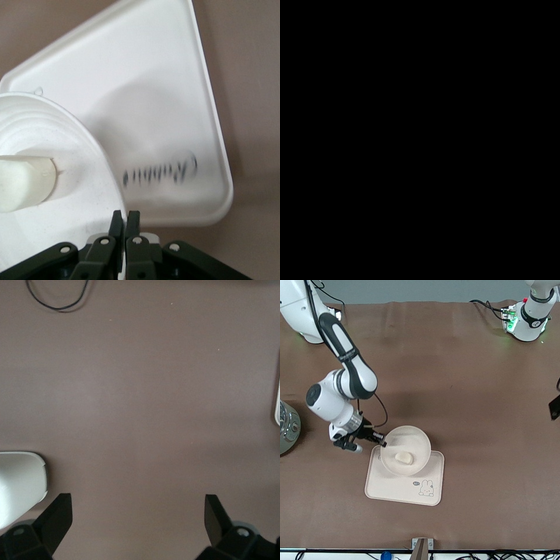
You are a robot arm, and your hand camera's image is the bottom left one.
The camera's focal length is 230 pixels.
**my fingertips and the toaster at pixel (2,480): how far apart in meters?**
0.390 metres

